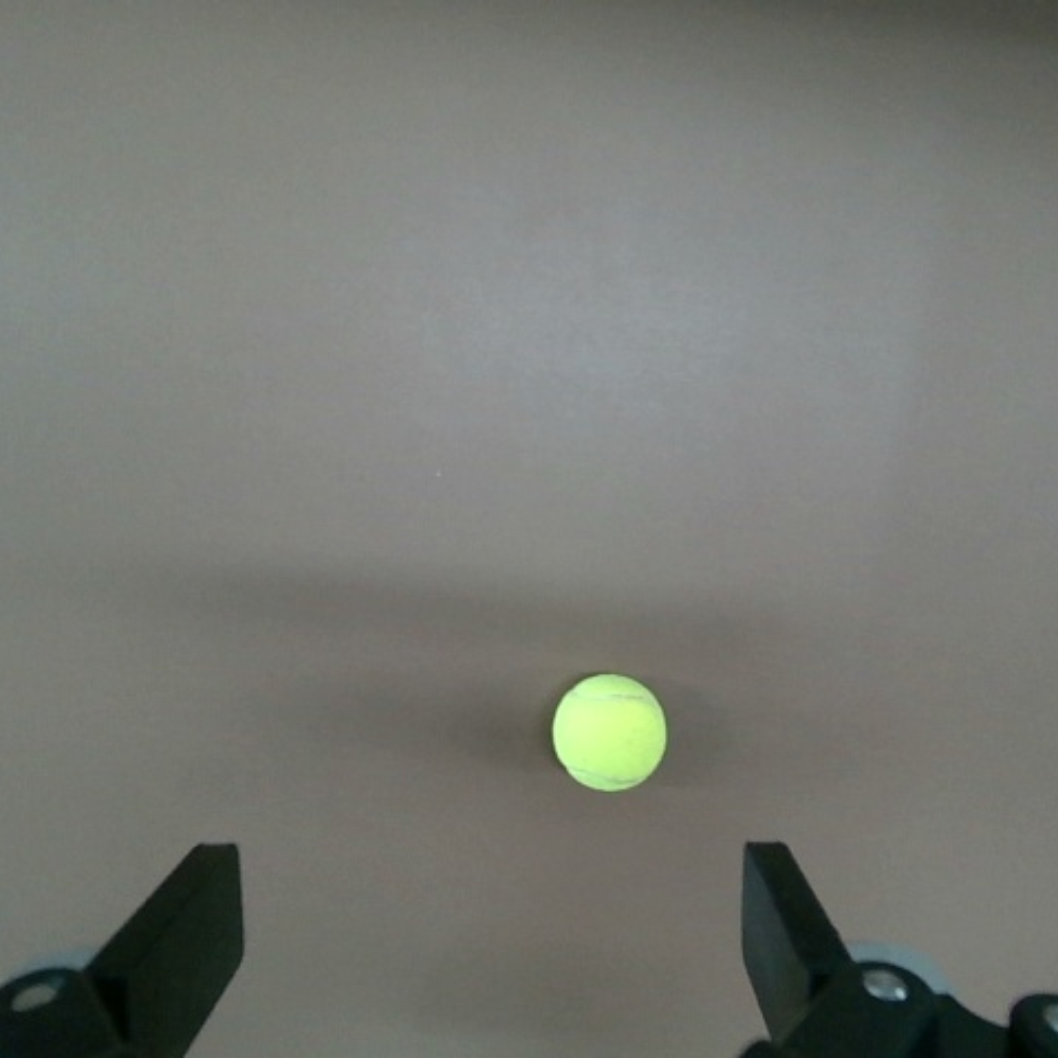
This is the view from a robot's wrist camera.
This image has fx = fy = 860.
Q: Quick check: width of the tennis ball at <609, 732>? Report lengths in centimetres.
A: approx. 6.7 centimetres
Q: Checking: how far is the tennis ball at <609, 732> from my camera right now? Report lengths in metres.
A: approx. 0.472 metres
